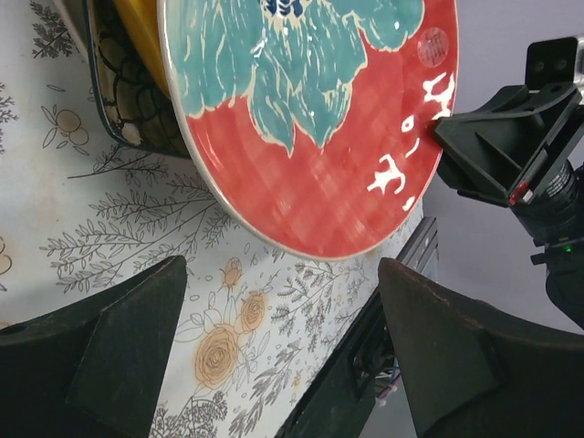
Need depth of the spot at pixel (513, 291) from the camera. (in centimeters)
65.8 centimeters
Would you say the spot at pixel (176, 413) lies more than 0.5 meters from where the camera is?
no
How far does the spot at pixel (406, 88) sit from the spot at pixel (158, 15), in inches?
6.9 inches
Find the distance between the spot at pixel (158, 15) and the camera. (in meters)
0.119 meters
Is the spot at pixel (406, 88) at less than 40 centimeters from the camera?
yes
